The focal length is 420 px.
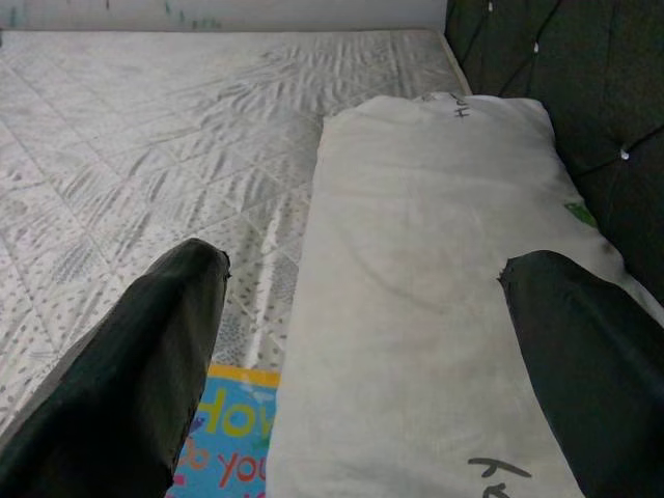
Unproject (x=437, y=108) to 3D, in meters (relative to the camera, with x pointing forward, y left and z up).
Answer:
(0.536, -0.135, 0.176)

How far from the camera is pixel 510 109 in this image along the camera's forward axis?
0.536m

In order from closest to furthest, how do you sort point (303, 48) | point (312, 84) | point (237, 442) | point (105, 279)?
point (237, 442) < point (105, 279) < point (312, 84) < point (303, 48)

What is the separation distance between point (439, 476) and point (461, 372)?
63mm

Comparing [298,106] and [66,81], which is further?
[66,81]

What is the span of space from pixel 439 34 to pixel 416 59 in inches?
7.80

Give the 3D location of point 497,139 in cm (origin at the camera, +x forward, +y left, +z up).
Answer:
(46.9, -18.5, 11.9)

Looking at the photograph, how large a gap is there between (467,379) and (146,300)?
0.245 metres

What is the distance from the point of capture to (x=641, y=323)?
6.8cm

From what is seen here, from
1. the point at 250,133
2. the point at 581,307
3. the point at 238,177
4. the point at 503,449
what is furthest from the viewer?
the point at 250,133

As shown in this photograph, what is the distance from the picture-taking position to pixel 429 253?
34.3 centimetres

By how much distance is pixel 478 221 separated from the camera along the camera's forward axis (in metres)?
0.359

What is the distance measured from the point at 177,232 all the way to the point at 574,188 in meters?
0.503

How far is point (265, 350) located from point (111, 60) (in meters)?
1.027

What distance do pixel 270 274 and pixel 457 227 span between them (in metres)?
0.275

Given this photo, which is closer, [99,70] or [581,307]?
[581,307]

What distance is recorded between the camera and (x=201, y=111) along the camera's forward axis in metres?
0.885

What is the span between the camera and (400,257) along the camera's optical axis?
1.141ft

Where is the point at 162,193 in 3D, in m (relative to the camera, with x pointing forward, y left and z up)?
(0.677, 0.272, 0.085)

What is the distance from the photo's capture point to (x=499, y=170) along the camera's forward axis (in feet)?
1.363

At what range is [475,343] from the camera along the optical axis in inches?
11.15

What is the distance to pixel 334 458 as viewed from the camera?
0.277m
